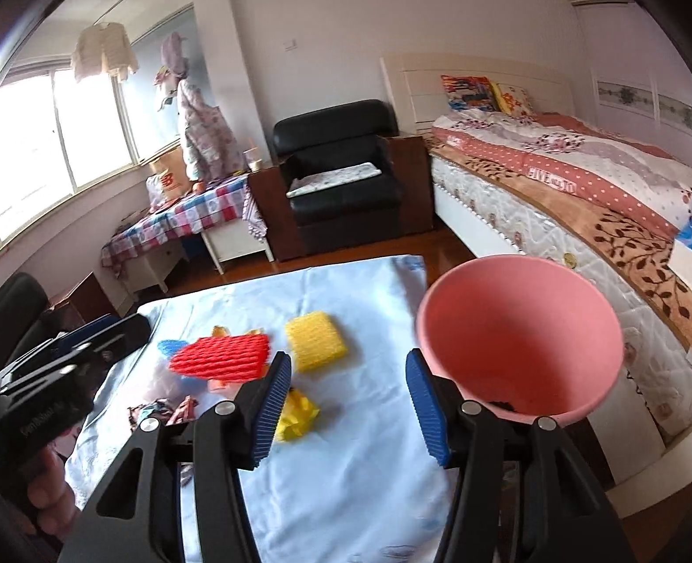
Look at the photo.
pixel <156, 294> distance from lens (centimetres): 166.3
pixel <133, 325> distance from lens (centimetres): 11.5
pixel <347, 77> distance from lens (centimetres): 153.9
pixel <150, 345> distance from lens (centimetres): 36.6
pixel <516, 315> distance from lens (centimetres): 32.6
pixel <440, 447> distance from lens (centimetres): 6.5
